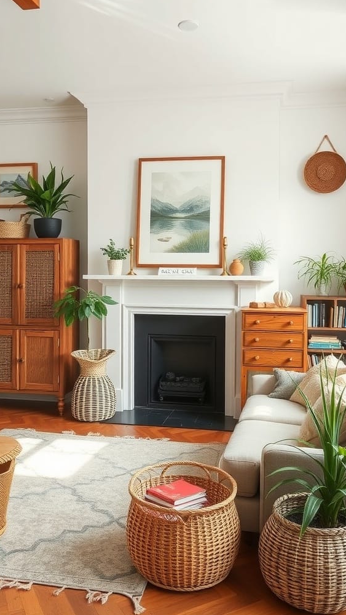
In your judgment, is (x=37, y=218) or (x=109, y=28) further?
(x=37, y=218)

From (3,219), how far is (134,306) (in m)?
1.64

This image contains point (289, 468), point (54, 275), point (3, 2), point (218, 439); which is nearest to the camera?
point (289, 468)

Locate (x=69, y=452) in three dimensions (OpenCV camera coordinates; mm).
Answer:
(-719, 1002, 3791)

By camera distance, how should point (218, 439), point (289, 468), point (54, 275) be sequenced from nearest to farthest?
point (289, 468), point (218, 439), point (54, 275)

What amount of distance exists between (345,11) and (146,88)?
1.85 m

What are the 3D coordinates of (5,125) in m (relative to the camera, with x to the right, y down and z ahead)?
(-1.63, -1.77, 5.33)

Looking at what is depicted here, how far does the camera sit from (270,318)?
171 inches

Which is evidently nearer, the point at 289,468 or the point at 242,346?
the point at 289,468

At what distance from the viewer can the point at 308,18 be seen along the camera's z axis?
11.0ft

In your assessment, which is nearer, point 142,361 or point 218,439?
point 218,439

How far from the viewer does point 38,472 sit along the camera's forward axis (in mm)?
3407

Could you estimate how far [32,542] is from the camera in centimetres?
251

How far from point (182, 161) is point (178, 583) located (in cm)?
353

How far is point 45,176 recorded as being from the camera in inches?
208

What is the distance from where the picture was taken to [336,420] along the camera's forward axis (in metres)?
1.99

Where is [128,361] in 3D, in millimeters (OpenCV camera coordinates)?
(-398, 489, 4921)

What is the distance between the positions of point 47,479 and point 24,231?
248 centimetres

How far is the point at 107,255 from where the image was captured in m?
4.81

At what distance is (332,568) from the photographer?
6.21 feet

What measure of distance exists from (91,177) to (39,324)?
1.40 metres

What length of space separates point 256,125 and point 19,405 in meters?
3.31

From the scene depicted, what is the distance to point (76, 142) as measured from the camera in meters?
5.22
